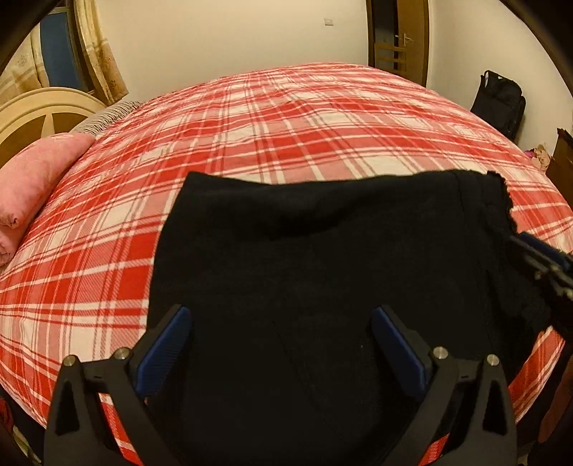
[INFO] estimated depth of pixel (220, 381) (m): 0.09
[INFO] pixel (301, 354) depth estimate (m): 0.10
[INFO] extra depth of pixel (210, 132) over pixel (221, 260) (m): 0.22
[INFO] 3D dist pixel (301, 354) to pixel (210, 132) (m): 0.40
[INFO] farther-by pixel (233, 105) vs pixel (279, 205) (m): 0.33
